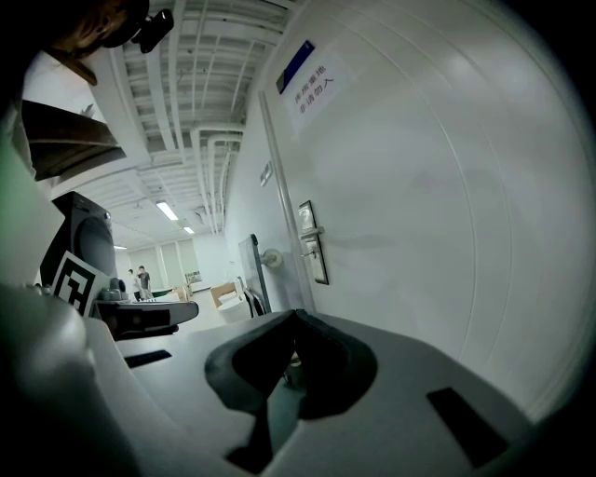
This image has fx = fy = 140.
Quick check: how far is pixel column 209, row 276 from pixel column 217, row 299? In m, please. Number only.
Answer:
2.44
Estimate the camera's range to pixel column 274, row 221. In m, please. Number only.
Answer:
0.86
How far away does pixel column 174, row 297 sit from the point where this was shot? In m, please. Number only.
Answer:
3.08
